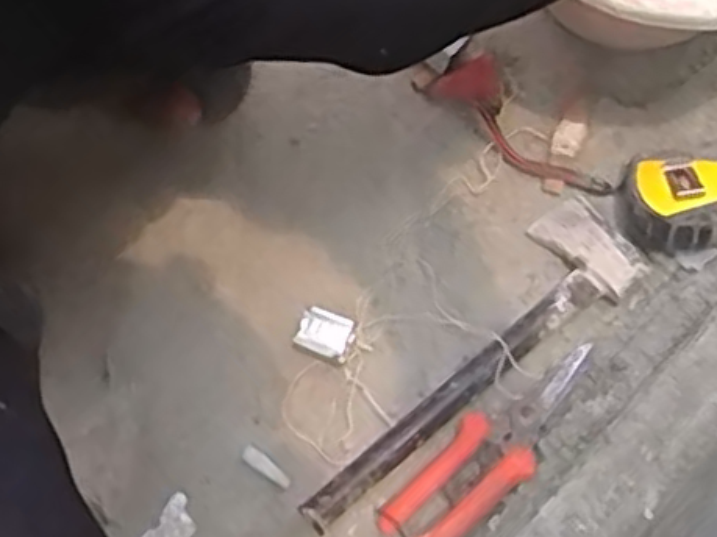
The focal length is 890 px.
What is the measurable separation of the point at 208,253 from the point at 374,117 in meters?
0.153

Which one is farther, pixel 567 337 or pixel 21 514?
pixel 567 337

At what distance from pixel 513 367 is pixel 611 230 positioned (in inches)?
4.61

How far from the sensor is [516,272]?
613 mm

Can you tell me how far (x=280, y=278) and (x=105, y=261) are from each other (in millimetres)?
122

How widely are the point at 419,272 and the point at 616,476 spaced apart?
0.180 m

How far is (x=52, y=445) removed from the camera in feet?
1.356

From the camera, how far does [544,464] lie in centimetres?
55.8

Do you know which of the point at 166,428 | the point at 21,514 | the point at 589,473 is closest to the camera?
the point at 21,514

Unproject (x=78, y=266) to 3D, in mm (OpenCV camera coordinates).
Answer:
(-194, -2, 617)

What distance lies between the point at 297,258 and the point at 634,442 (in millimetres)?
246

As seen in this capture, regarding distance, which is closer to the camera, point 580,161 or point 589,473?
point 589,473

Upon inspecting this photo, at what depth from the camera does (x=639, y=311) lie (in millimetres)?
599

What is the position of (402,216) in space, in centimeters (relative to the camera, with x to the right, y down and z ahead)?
(3.1, -3.7, 62.3)

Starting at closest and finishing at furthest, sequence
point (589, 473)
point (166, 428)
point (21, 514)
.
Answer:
1. point (21, 514)
2. point (589, 473)
3. point (166, 428)

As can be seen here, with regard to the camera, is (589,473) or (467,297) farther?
(467,297)

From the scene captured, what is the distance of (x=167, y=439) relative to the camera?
591 mm

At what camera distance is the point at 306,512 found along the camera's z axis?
0.546 m

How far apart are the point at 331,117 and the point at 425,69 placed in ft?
0.249

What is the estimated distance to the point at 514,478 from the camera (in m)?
0.546

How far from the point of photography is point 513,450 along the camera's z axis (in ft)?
1.822

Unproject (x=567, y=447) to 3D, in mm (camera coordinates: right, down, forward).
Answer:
(129, 110, 559)

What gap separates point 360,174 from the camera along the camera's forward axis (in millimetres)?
631
